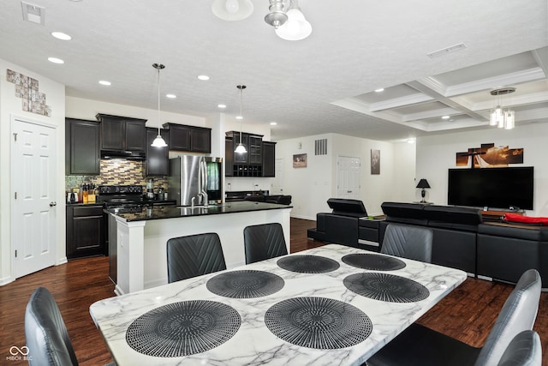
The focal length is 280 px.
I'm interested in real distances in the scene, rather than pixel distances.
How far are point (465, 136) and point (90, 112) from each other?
9.29 meters

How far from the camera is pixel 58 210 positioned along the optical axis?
4316 millimetres

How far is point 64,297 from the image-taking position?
3129 millimetres

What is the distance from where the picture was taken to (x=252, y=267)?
192 centimetres

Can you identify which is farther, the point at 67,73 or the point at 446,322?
the point at 67,73

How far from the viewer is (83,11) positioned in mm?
2438

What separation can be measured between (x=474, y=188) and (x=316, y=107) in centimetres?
521

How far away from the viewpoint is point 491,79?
441 centimetres

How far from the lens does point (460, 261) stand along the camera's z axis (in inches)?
149

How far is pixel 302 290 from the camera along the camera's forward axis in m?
1.52

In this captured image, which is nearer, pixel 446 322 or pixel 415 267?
pixel 415 267

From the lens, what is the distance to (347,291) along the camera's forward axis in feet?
4.93

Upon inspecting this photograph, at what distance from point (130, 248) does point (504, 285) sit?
14.9 ft

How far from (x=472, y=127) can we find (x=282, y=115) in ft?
16.6

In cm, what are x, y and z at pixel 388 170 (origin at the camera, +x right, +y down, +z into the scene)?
(443, -50, 1070)

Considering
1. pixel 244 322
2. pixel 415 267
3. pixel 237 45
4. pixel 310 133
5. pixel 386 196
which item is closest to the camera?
pixel 244 322

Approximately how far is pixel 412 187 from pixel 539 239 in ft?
24.6

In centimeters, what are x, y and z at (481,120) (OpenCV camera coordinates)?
(507, -153, 675)

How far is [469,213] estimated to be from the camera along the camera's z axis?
3592mm

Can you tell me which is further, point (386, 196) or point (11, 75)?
point (386, 196)

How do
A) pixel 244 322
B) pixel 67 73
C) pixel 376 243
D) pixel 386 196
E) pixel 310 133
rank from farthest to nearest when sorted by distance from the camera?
pixel 386 196
pixel 310 133
pixel 376 243
pixel 67 73
pixel 244 322

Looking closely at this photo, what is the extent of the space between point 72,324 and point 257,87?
372cm

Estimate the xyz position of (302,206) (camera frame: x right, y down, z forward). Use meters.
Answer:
(0.97, 0.78, 9.32)
